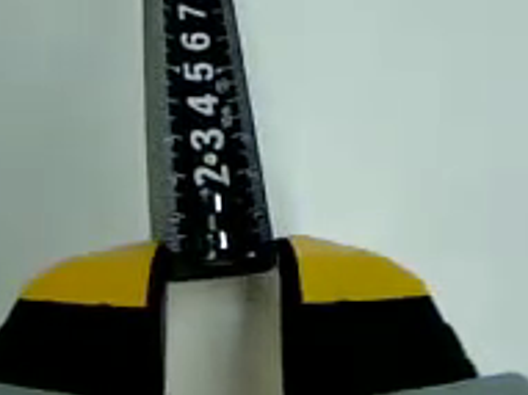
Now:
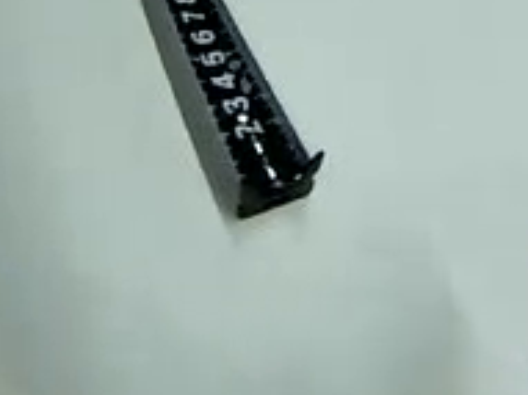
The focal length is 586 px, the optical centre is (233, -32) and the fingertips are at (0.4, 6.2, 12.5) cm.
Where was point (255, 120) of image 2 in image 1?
[225, 165]
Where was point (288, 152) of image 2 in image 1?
[250, 220]
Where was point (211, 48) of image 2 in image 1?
[200, 58]
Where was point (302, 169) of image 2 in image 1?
[260, 247]
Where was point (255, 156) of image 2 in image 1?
[208, 214]
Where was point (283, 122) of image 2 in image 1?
[255, 178]
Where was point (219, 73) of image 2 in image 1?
[200, 92]
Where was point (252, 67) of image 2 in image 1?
[242, 96]
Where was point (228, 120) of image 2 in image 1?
[190, 157]
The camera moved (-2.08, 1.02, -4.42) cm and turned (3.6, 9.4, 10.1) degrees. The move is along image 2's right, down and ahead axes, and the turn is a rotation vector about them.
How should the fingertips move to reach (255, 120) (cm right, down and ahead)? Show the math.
In image 1: (225, 165)
Lens distortion: small
Without the rotation = (225, 165) rotated by (-3.6, -9.4, -10.1) degrees = (166, 216)
Disparity in y = 216 - 120 = 96 px
Pixels from centre = 216 - (-32) = 248 px
Depth = (focal length * move down - pixels from centre * move ahead) / disparity = (586 * 1.02 - 248 * (-4.42)) / 96 = (597.72 - (-1096.16)) / 96 = 1693.88 / 96 = 17.6 cm
Right of the camera = (x - centre x) * depth / focal length = (255 - 233) * 17.6 / 586 = 0.7 cm
Down from the camera = (y - centre y) * depth / focal length = (120 - (-32)) * 17.6 / 586 = 4.6 cm
Offset = (right, down, depth) - fingertips = (0.7, 4.6, 17.6) - (0.4, 6.2, 12.5) = (0.3, -1.6, 5.1) cm
Between the fingers? no
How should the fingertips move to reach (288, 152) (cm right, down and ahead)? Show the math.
In image 1: (250, 220)
Lens distortion: large, but it mostly cancels out here
Without the rotation = (250, 220) rotated by (-3.6, -9.4, -10.1) degrees = (202, 267)
Disparity in y = 267 - 152 = 115 px
Pixels from centre = 267 - (-32) = 299 px
Depth = (focal length * move down - pixels from centre * move ahead) / disparity = (586 * 1.02 - 299 * (-4.42)) / 115 = (597.72 - (-1321.58)) / 115 = 1919.3 / 115 = 16.7 cm
Right of the camera ≈ 1.6 cm
Down from the camera ≈ 5.5 cm
Offset = (right, down, depth) - fingertips = (1.6, 5.5, 16.7) - (0.4, 6.2, 12.5) = (1.2, -0.7, 4.2) cm
Between the fingers? no
